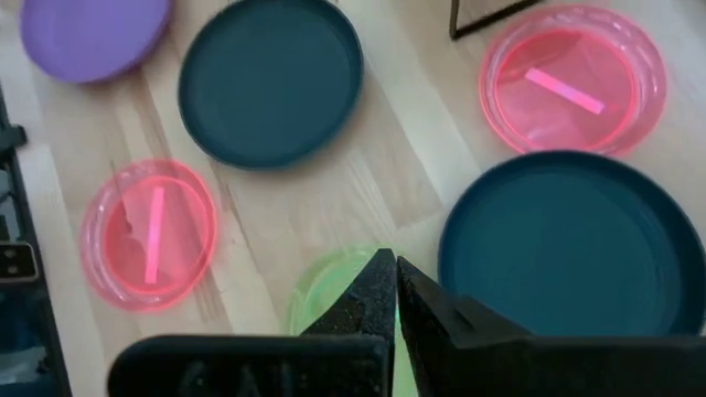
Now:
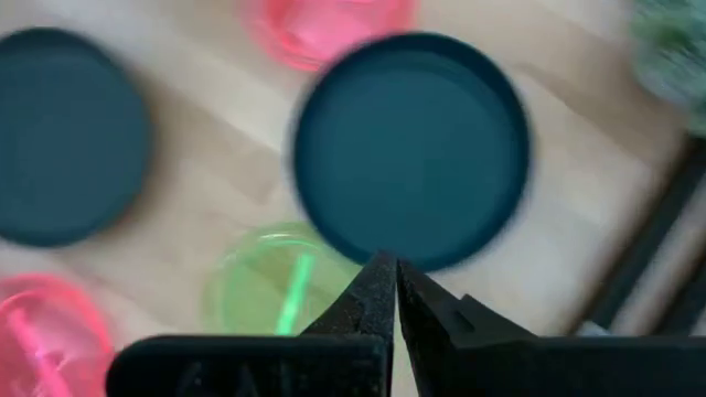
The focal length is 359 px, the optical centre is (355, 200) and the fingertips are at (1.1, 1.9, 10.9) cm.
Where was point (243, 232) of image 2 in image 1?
[366, 240]
